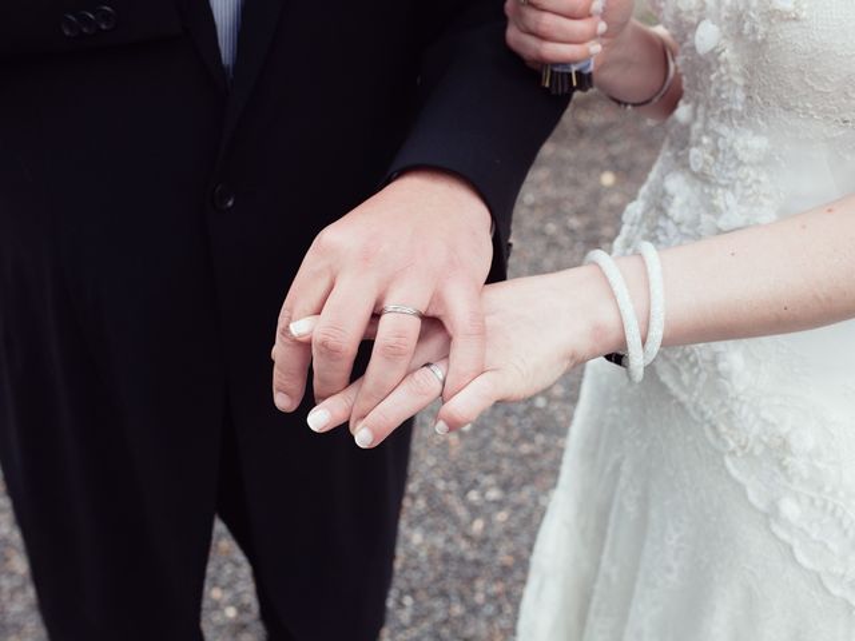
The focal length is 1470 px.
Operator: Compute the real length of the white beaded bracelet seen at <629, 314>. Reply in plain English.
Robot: Around 2.8 in, longest side.
